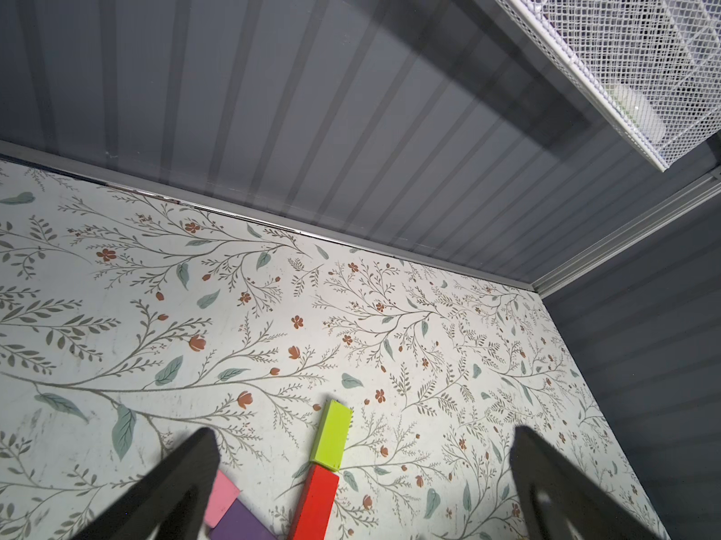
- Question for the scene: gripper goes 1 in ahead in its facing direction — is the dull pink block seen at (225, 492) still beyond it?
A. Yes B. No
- A. Yes
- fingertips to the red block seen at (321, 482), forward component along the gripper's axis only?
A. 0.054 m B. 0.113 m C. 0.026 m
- B. 0.113 m
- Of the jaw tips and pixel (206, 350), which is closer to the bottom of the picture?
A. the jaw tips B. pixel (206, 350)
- A. the jaw tips
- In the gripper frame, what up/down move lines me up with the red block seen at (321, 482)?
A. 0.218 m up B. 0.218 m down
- B. 0.218 m down
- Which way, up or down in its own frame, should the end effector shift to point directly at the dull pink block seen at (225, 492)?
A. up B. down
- B. down
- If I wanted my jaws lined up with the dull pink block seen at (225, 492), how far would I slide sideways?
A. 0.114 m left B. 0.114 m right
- A. 0.114 m left
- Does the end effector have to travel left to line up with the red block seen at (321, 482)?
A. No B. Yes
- B. Yes
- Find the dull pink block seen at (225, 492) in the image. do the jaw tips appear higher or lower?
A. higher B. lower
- A. higher
